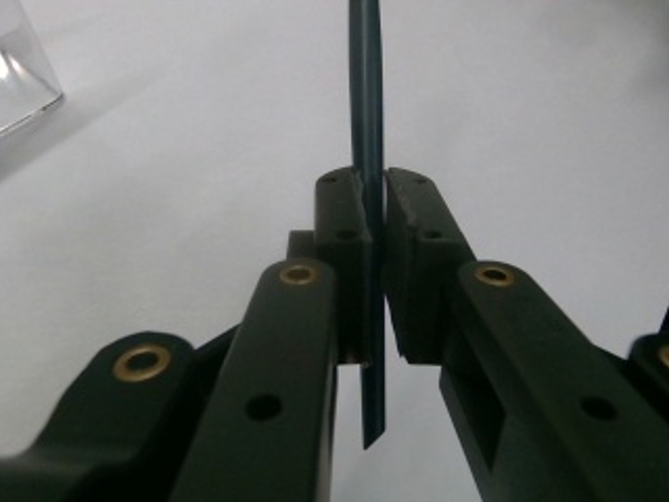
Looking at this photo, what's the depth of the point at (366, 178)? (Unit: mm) The point at (366, 178) sits about 111 mm away.
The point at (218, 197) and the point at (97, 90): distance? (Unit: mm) Estimated: 92 mm.
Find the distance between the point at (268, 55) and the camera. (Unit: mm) It's 266 mm away.
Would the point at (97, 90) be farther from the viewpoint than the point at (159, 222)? Yes.
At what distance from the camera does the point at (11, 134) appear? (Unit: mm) The depth is 216 mm.
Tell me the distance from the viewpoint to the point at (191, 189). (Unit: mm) That's 215 mm.
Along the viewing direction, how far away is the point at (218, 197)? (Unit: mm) Maybe 215 mm.
